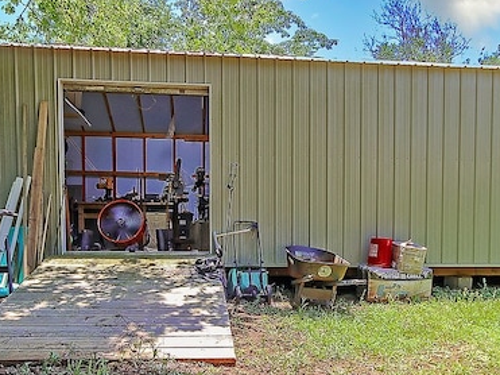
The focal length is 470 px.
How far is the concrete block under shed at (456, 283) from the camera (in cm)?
588.7
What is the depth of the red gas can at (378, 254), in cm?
553.1
